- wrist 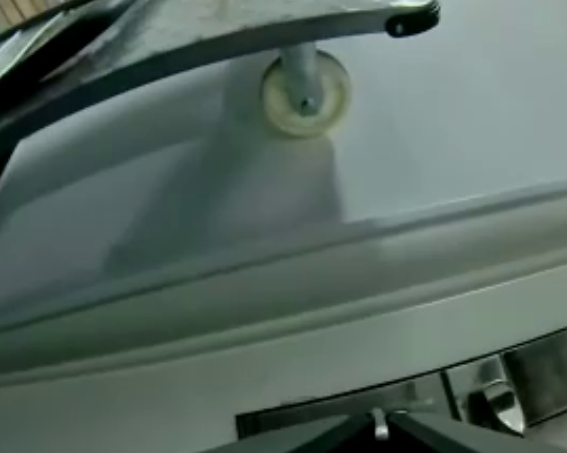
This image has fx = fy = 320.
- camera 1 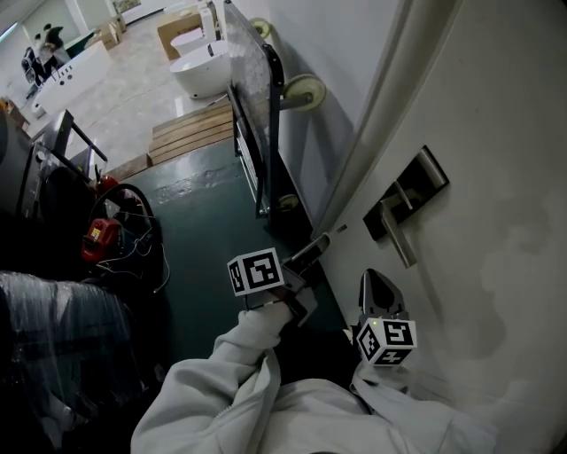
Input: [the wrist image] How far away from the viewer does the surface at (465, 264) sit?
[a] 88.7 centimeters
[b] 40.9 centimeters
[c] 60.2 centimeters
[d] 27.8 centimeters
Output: [d]
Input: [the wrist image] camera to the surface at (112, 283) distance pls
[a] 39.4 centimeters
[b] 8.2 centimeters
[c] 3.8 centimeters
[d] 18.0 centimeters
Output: [a]
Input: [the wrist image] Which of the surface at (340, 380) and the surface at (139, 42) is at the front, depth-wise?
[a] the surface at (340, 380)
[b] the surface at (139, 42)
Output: [a]
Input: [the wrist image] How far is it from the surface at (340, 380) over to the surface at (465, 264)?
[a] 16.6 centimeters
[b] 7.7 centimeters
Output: [a]
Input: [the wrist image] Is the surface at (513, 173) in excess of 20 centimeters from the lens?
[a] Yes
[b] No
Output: [a]
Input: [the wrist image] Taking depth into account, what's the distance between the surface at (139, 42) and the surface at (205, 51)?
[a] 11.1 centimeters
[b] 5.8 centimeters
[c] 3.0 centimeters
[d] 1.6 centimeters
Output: [a]
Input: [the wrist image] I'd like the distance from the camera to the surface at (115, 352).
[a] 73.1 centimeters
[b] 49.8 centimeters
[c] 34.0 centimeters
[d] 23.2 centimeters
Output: [c]
